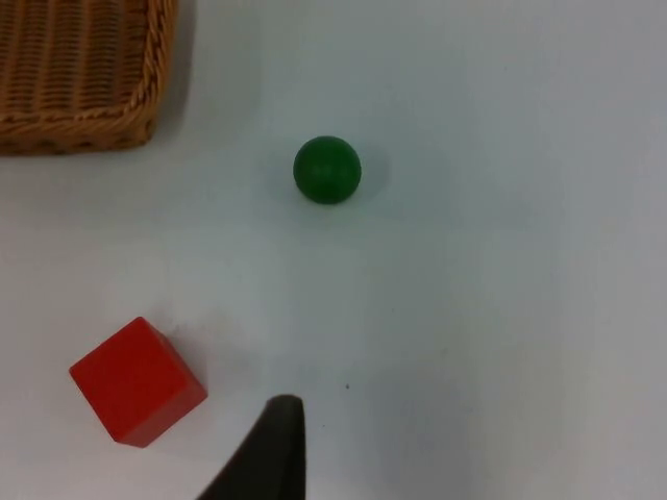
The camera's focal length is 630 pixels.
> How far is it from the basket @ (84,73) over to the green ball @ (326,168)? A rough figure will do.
19 cm
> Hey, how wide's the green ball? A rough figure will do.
4 cm
